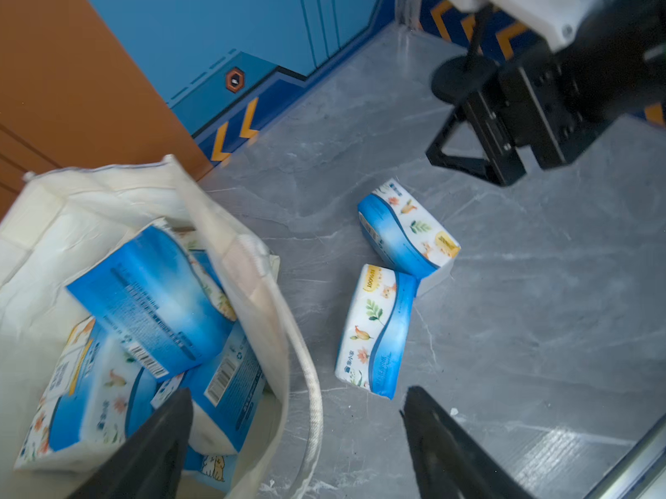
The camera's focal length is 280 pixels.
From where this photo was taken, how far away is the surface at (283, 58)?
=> 57.5 centimetres
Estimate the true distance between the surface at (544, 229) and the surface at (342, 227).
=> 29.4 centimetres
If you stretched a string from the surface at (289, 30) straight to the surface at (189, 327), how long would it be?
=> 56.6 centimetres
